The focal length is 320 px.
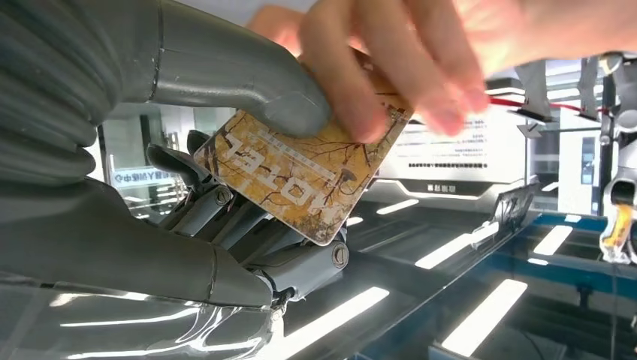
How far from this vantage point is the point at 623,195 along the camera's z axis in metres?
1.252

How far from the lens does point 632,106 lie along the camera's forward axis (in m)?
1.194

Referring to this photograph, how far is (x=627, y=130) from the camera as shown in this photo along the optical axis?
119.8cm

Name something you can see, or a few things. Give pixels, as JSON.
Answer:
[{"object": "card", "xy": [307, 172]}]

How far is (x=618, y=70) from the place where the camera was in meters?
1.220
